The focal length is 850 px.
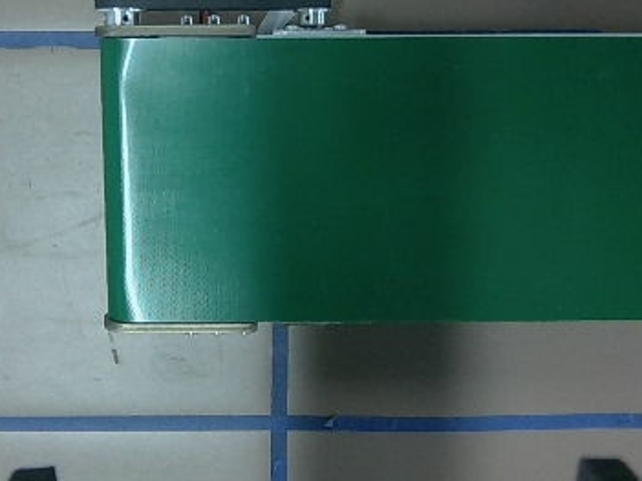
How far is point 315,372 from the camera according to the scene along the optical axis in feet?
1.771

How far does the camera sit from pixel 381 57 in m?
0.426

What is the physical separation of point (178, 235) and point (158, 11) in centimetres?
11.7

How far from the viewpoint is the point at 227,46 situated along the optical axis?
16.43 inches

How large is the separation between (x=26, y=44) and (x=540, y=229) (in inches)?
12.06

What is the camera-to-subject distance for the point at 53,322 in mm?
518

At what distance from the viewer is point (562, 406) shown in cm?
55.9

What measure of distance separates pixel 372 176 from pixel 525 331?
0.171 m

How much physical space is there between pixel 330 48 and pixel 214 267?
0.128 metres

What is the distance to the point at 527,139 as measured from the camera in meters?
0.443

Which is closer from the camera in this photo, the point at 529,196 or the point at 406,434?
the point at 529,196

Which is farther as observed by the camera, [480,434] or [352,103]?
[480,434]

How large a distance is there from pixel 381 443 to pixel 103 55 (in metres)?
0.300

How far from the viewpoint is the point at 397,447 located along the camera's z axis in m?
0.556

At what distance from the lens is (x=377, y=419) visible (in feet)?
1.807

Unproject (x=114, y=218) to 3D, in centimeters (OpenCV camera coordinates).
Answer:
(-10.7, -1.1, 43.4)

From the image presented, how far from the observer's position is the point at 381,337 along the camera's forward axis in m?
0.538

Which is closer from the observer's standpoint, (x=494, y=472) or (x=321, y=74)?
(x=321, y=74)

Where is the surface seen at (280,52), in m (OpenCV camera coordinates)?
(-0.020, -0.095, 0.420)

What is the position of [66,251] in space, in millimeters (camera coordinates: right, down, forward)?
(-155, 7, 509)

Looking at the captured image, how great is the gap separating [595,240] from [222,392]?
23.9cm
